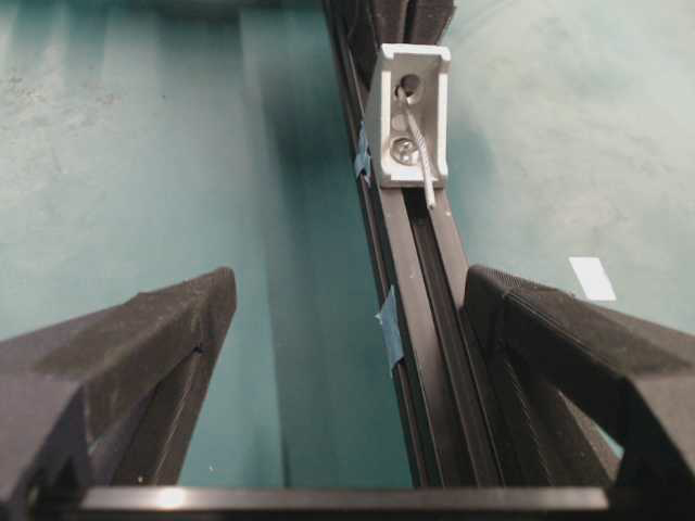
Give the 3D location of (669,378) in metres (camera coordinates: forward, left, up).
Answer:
(0.092, -0.045, -0.016)

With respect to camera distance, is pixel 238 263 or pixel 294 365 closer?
pixel 294 365

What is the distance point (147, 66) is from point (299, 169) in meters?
0.078

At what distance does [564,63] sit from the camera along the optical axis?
1.014ft

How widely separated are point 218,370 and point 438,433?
6.8cm

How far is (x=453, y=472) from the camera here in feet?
0.458

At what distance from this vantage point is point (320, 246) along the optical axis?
22.0 centimetres

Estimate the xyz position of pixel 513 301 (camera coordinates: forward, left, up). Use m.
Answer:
(0.135, -0.035, -0.009)

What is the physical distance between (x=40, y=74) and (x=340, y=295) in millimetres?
144

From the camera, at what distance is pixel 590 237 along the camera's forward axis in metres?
0.240

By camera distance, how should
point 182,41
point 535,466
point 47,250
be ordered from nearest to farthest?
point 535,466
point 47,250
point 182,41

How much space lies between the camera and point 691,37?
34.0cm

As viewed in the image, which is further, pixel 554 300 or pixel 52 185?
pixel 52 185

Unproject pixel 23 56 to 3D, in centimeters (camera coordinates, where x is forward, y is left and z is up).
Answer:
(26.0, 11.8, 7.5)

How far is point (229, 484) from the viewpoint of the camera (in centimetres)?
16.7

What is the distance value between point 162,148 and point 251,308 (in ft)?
0.242

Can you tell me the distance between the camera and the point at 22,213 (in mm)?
212

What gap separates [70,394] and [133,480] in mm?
40

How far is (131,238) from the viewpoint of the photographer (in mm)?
212

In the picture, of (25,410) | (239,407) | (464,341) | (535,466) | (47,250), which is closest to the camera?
(25,410)

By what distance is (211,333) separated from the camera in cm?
14.9

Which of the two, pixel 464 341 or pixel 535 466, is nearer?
pixel 535 466

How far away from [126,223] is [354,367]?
85 mm
